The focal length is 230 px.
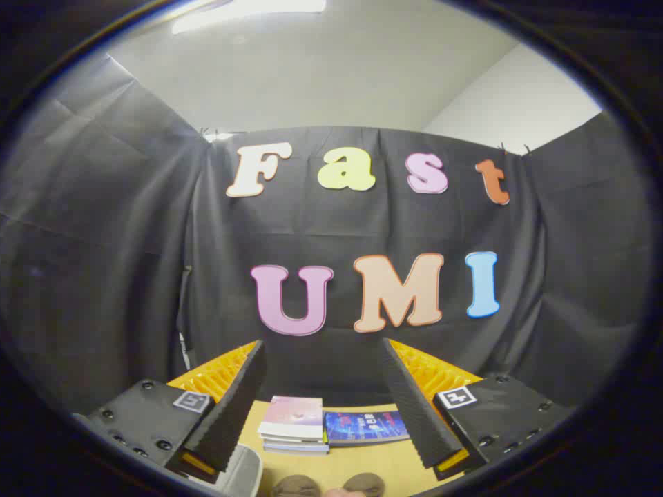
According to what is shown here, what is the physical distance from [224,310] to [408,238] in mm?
792

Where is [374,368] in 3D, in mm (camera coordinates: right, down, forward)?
(176, 548, 777)

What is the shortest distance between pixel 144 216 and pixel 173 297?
379mm

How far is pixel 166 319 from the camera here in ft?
2.190

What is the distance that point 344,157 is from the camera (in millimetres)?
911

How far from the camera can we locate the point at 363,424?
43.4cm

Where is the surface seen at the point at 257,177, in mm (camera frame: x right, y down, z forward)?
(-315, -354, 901)

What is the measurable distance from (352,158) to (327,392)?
3.738 feet

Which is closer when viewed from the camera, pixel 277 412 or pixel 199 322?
pixel 277 412

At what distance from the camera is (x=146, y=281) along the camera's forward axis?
1.972 ft

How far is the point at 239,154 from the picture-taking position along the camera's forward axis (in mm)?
928

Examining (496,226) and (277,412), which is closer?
(277,412)

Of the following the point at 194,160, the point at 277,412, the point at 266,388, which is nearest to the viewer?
the point at 277,412

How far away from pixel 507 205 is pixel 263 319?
1.252 meters

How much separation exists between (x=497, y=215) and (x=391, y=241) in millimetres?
554

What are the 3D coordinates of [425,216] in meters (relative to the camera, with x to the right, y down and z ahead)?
(0.375, -0.149, 0.841)

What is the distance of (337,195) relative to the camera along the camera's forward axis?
0.874 meters

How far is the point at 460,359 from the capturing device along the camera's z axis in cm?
71.7

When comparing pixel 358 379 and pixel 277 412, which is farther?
pixel 358 379

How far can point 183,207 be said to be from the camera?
81.0 centimetres

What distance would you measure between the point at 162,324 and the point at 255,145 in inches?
38.78

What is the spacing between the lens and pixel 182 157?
2.534 ft

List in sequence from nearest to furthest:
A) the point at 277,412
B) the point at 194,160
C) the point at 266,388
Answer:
1. the point at 277,412
2. the point at 266,388
3. the point at 194,160
